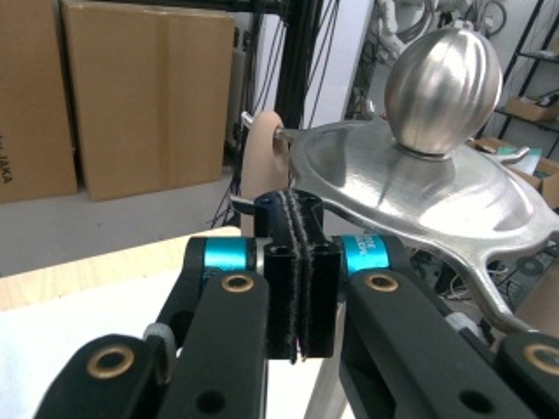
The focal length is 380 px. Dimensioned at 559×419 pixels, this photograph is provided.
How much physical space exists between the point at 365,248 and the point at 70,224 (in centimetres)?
184.7

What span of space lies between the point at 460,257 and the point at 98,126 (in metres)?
1.83

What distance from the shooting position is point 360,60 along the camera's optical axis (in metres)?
2.74

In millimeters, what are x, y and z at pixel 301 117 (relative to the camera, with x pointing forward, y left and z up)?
(1373, -75, 329)

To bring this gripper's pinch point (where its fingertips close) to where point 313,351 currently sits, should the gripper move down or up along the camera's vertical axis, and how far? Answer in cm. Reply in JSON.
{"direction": "down", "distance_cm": 2.7}

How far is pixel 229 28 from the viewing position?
1779 millimetres

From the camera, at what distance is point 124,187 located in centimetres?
188.6

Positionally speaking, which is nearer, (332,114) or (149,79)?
(149,79)

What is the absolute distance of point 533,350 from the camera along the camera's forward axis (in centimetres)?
5.8

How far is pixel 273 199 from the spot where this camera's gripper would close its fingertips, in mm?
9

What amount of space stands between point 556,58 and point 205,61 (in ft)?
7.00

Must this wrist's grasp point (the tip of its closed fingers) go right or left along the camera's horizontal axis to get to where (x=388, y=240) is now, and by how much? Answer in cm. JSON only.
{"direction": "right", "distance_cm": 2.6}

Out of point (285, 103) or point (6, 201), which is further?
point (6, 201)

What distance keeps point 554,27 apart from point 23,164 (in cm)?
328.0

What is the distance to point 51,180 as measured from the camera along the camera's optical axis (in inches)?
68.73

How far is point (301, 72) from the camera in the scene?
1282 mm

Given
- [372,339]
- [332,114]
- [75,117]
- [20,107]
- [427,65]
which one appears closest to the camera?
[372,339]

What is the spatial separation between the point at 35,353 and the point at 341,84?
2.24 metres

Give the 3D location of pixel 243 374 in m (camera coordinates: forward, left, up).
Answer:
(0.050, 0.005, -0.022)

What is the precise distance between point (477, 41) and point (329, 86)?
2325mm

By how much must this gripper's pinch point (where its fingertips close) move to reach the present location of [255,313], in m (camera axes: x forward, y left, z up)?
(-0.051, 0.003, -0.011)

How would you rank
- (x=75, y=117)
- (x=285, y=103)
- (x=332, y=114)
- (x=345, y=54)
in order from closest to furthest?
(x=285, y=103) → (x=75, y=117) → (x=345, y=54) → (x=332, y=114)

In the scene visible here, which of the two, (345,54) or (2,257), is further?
(345,54)

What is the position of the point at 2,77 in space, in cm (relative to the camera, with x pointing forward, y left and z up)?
(143.3, 112.0, 53.5)

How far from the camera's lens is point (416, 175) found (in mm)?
118

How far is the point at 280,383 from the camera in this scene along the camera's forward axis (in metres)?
0.49

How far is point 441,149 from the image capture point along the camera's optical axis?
0.394ft
